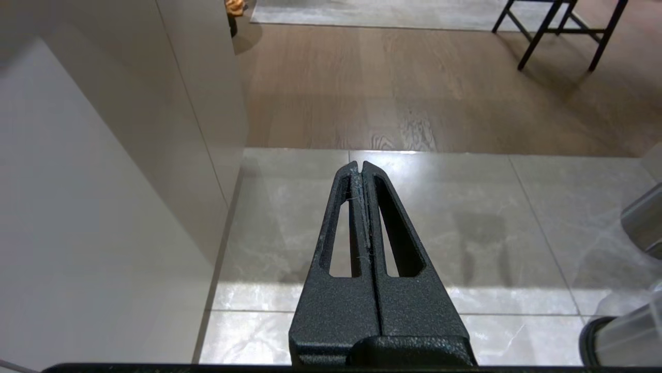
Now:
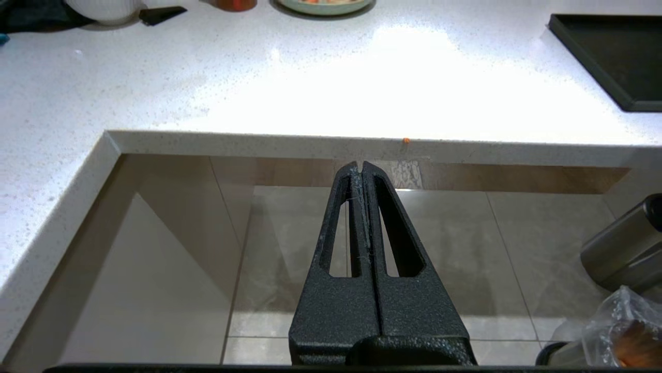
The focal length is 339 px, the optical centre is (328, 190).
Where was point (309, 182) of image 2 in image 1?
[308, 144]
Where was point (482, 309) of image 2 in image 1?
[512, 279]
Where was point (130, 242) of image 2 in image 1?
[22, 106]
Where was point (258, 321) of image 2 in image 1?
[247, 293]
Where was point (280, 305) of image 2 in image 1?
[273, 275]
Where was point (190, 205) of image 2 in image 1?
[147, 112]
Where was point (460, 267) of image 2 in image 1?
[482, 234]
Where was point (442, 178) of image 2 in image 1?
[457, 141]
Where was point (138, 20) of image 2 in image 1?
out of view
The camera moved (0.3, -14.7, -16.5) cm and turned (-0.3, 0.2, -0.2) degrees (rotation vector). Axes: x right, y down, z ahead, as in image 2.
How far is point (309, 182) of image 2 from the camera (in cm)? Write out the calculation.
Same point in image 1: (308, 144)
Lens distortion: small
With the camera's turn undone = (308, 144) rotated by (0.3, -0.2, 0.2) degrees = (307, 142)
Disparity in y = 142 − 182 = -40 px
Pixels from centre = 142 − 190 = -48 px
Depth = (focal length × move down − pixels from centre × move ahead) ÷ disparity = (339 × (-14.7) − (-48) × (-16.5)) ÷ (-40) = (-4983.3 − 792) ÷ (-40) = -5775.3 ÷ (-40) = 144.4 cm
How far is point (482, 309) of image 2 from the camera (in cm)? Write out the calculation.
Same point in image 1: (512, 279)
Lens distortion: small
With the camera's turn undone = (512, 279) rotated by (0.3, -0.2, 0.2) degrees = (510, 278)
Disparity in y = 278 − 309 = -31 px
Pixels from centre = 278 − 190 = 88 px
Depth = (focal length × move down − pixels from centre × move ahead) ÷ disparity = (339 × (-14.7) − 88 × (-16.5)) ÷ (-31) = (-4983.3 − (-1452)) ÷ (-31) = -3531.3 ÷ (-31) = 113.9 cm
